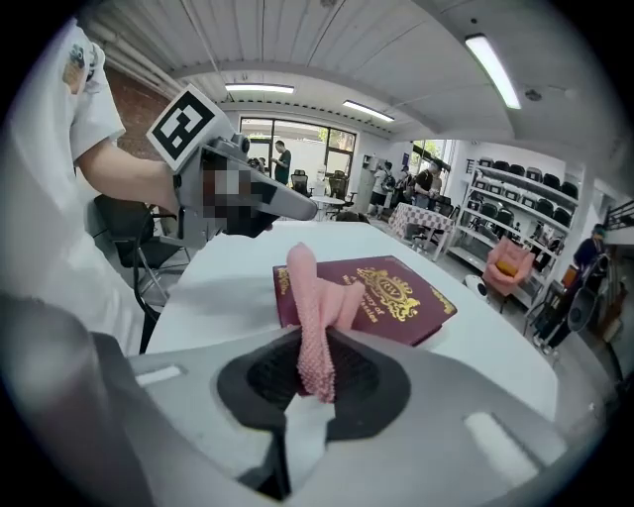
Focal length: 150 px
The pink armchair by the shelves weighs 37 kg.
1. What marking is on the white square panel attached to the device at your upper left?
It has a black-and-white square fiducial marker pattern on it.
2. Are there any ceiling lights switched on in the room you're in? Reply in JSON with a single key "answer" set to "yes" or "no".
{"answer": "yes"}
3. Now determine: the book at column 396, row 297 or point column 193, row 214, which is farther from the camera?
The book at column 396, row 297
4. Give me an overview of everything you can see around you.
A pink cloth is held up in front of a maroon book on a white table, with a person in white holding a gripper-like device on the left. Behind the table is a bright room with a white ceiling, large windows, several people, chairs and a patterned tablecloth. On the right are white shelves filled with dark items and a pink armchair.
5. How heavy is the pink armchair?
37 kg
6. what is distance of point column 302, row 212 to the camera
Measure in feet.
0.5 ft
